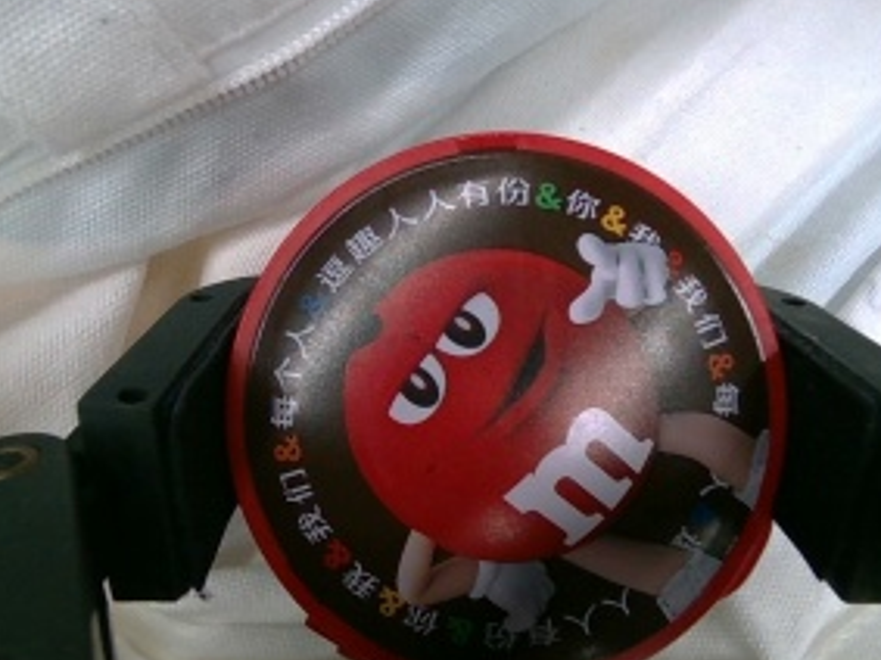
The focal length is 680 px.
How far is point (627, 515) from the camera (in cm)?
7.0
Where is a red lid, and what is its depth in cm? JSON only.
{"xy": [508, 393], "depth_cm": 7.0}
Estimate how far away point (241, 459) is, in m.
0.072
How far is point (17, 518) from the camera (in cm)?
6.0
